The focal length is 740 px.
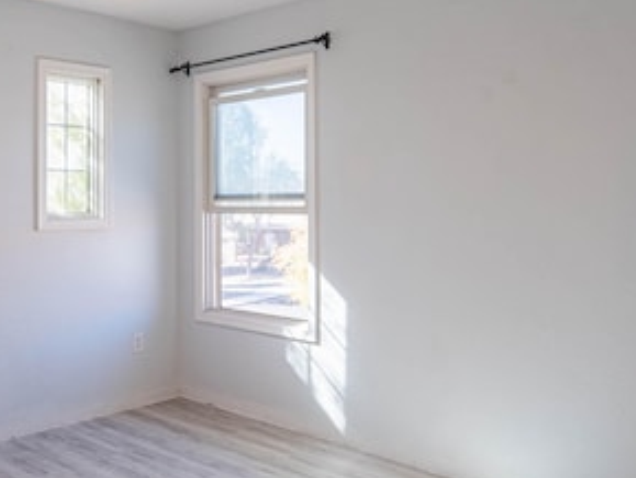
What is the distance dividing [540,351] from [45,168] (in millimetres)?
2909

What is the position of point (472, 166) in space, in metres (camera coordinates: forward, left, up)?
(3.77, -0.74, 0.36)

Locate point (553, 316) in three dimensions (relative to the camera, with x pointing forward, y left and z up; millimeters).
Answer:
(3549, -1047, -342)

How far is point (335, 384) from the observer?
434 centimetres

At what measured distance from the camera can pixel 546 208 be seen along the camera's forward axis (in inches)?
140

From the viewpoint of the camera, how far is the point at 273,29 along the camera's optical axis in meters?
4.52

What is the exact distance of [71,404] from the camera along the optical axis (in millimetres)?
4525

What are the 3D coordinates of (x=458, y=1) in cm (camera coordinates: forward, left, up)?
(375, -69, 119)

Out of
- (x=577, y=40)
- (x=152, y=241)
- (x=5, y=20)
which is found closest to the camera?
(x=577, y=40)

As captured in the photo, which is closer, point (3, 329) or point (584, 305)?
point (584, 305)

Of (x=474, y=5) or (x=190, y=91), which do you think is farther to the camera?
(x=190, y=91)

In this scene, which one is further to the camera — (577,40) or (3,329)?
(3,329)

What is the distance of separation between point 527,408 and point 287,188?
1.86 meters

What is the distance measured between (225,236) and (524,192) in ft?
7.05

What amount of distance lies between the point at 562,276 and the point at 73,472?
2551mm

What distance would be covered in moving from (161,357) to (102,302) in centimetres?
67

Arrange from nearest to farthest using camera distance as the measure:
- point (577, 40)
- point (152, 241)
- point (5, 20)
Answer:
point (577, 40), point (5, 20), point (152, 241)

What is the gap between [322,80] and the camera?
4310mm

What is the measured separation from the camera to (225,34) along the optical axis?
15.7 feet

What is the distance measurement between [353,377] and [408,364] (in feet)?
1.23

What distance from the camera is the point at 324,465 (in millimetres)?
3967

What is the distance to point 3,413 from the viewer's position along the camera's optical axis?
415 centimetres

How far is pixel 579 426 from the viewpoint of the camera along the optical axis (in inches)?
137
